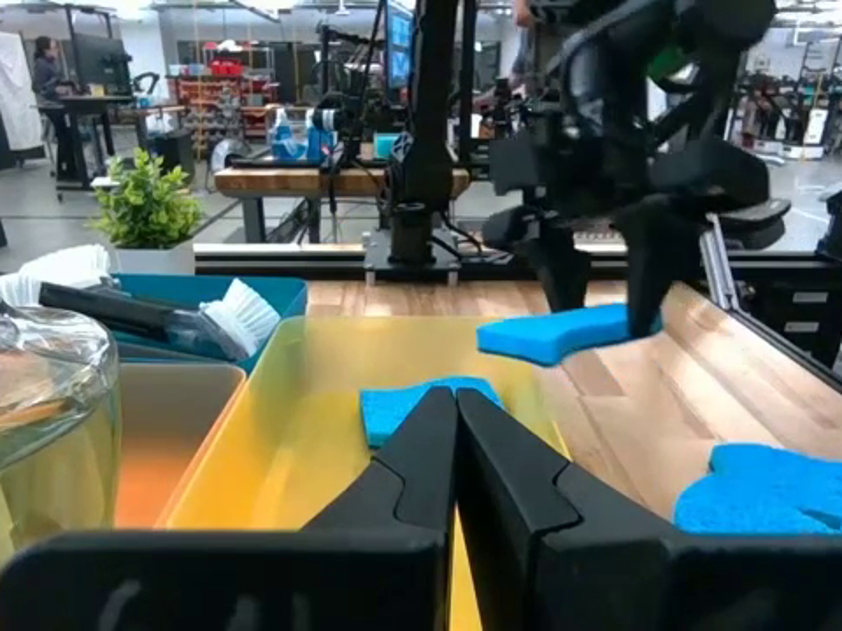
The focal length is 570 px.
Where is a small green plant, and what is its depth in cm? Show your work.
Pixel: (149, 219)
Endpoints: (128, 248), (164, 176)
Size in pixels = sqrt((164 - 128)**2 + (248 - 176)**2) = 80 px
True size ~ 10.1 cm
Distance = focal length * true size / size in pixels = 570 * 10.1 / 80 = 72.0 cm
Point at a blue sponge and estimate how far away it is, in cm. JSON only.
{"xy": [535, 339], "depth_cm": 33.3}
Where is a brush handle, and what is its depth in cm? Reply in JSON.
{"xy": [130, 316], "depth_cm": 50.1}
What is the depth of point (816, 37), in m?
3.57
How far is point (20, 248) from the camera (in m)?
3.12
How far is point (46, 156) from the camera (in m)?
4.15
